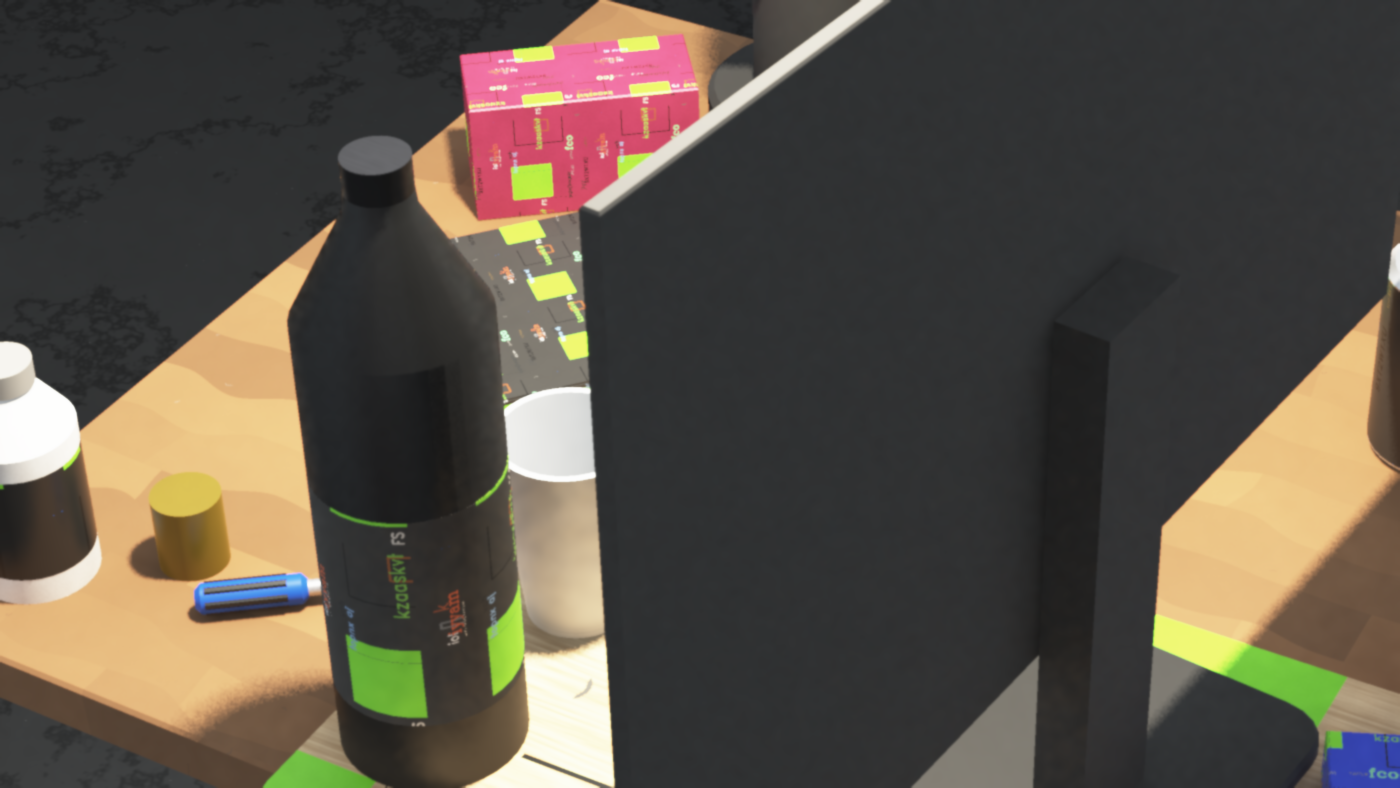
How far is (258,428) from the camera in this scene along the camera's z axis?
1657 mm

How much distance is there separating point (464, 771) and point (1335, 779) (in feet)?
1.268

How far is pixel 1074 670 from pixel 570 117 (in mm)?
581

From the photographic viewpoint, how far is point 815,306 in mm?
1068

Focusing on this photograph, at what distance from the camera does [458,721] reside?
4.621 ft

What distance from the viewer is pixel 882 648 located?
120.3 cm

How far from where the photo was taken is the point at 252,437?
1.651m

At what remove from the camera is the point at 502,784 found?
1432 millimetres

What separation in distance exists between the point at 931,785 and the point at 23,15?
105.60 inches

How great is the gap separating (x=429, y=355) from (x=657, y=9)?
2.558m

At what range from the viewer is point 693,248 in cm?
99.0

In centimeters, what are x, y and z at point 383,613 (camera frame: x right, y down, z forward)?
(-13.7, 9.5, 136.9)

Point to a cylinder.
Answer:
(190, 526)

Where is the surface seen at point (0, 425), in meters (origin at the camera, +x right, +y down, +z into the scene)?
(-0.331, 0.015, 1.494)

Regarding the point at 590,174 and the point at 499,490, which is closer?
the point at 499,490

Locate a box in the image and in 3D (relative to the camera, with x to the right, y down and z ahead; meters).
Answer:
[570,119], at (-0.073, -0.155, 1.780)

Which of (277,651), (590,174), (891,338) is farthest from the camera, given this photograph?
(590,174)

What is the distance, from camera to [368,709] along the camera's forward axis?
1.409 meters

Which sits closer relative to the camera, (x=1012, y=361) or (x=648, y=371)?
(x=648, y=371)
